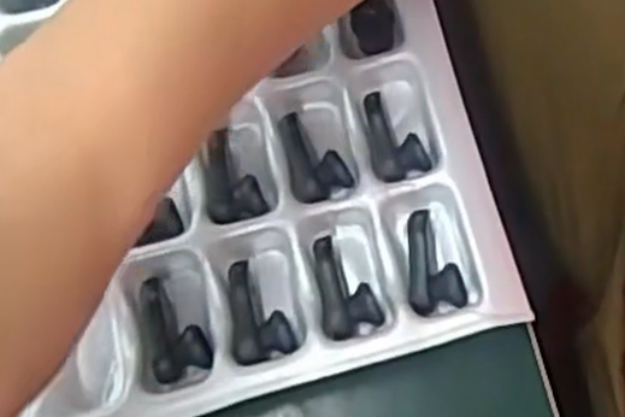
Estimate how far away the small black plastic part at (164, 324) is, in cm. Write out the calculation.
Edges: (144, 281), (184, 377)
Real size ≈ 3.5 cm
Size in the image = sqrt((184 - 144)^2 + (377 - 281)^2) = 104 px
Focal length ≈ 970 px
Depth = focal length * real size / size in the image = 970 * 3.5 / 104 = 32.6 cm
